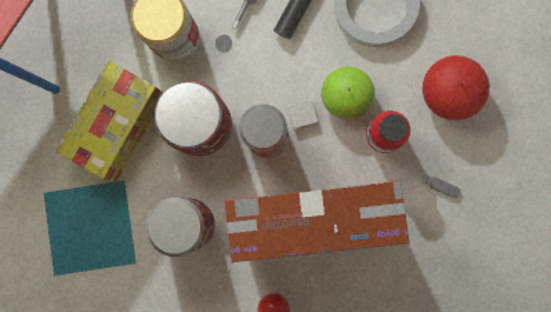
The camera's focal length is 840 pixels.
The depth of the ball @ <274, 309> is 1.00 meters.
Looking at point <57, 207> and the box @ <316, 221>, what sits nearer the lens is the box @ <316, 221>.
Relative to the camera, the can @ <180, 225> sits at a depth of 0.93 meters.
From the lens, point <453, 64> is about 0.99 meters away.
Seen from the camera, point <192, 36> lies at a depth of 1.01 meters.
